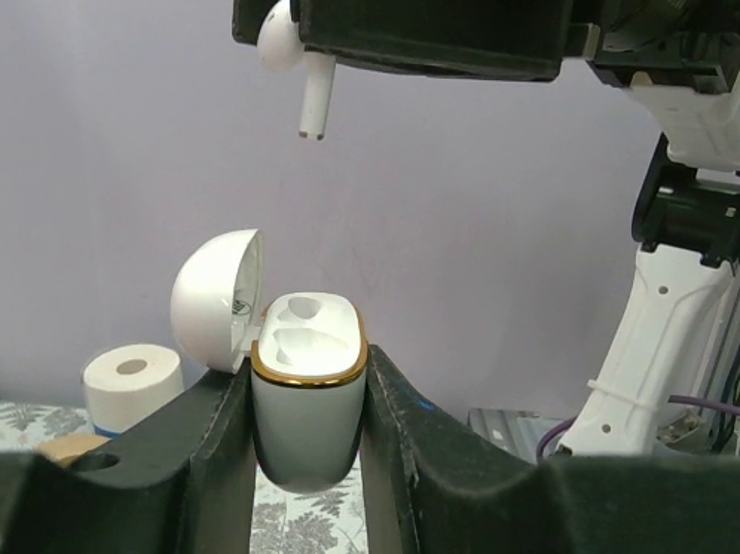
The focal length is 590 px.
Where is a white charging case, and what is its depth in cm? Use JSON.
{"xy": [305, 343], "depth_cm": 11.3}
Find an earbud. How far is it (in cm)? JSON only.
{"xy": [283, 51], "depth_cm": 12.9}
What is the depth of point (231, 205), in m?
0.72
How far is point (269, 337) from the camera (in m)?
0.11
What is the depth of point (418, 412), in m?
0.10
